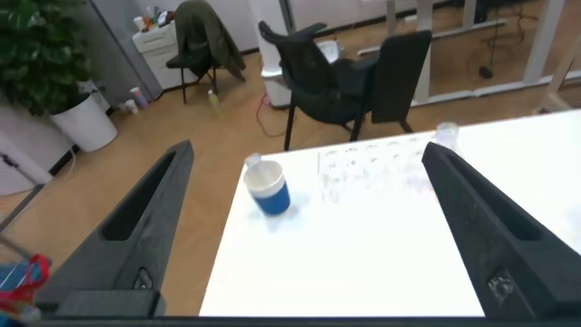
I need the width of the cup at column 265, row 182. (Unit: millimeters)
A grasp on the cup at column 265, row 182 requires a jaw opening of about 62 millimeters.

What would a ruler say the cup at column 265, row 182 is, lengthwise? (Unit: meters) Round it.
From one end to the other, the cup at column 265, row 182 is roughly 0.11 meters.

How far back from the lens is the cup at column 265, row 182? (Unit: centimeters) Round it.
The z-distance from the camera to the cup at column 265, row 182 is 54 centimeters.

